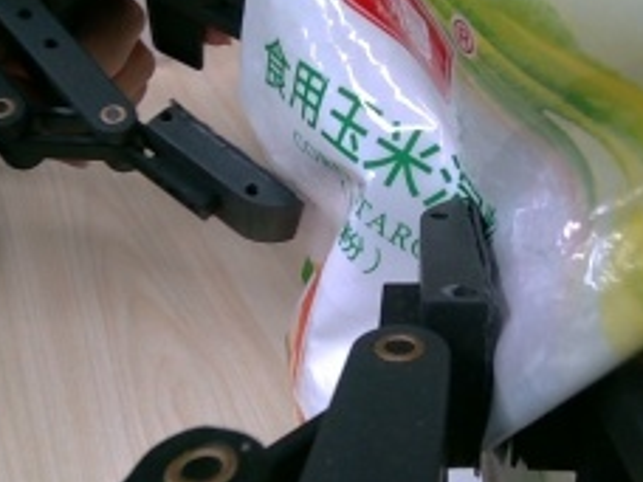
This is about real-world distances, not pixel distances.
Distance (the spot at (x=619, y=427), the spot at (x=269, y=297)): 19.5 centimetres
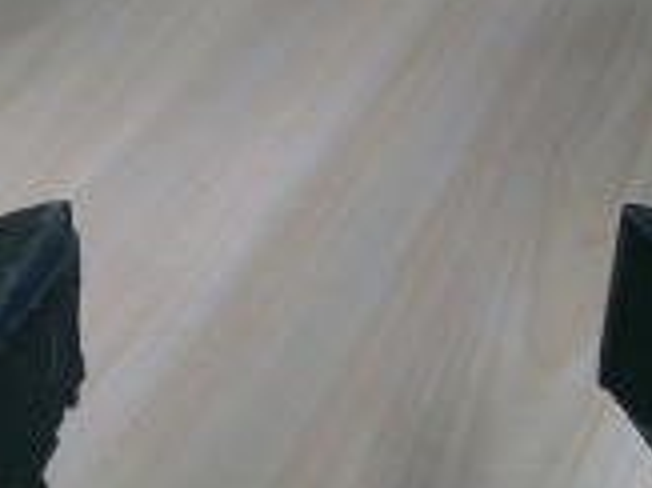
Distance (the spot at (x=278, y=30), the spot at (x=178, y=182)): 6.5 centimetres
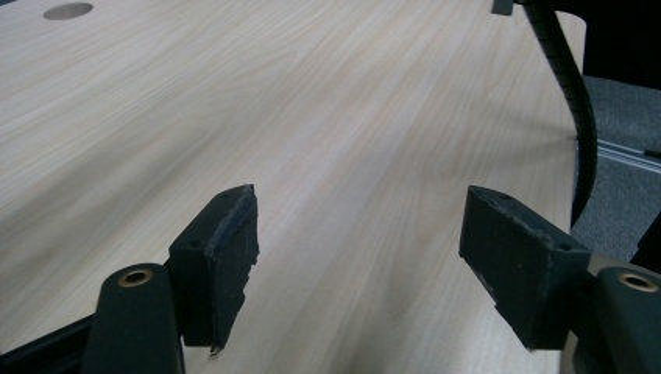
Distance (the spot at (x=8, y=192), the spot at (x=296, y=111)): 18.7 centimetres
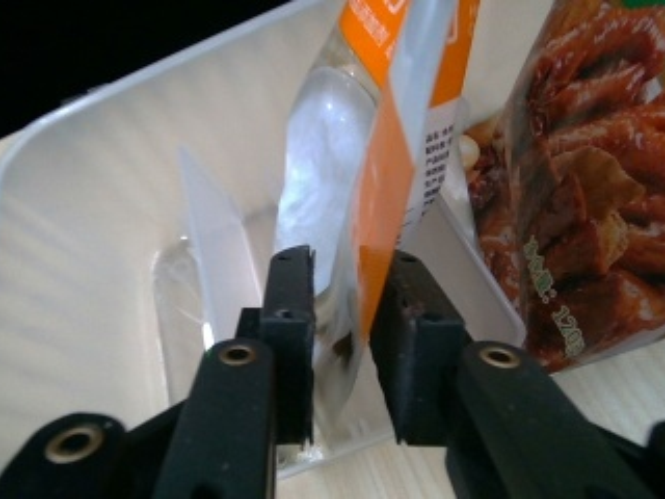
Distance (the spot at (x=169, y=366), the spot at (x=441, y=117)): 16.2 centimetres
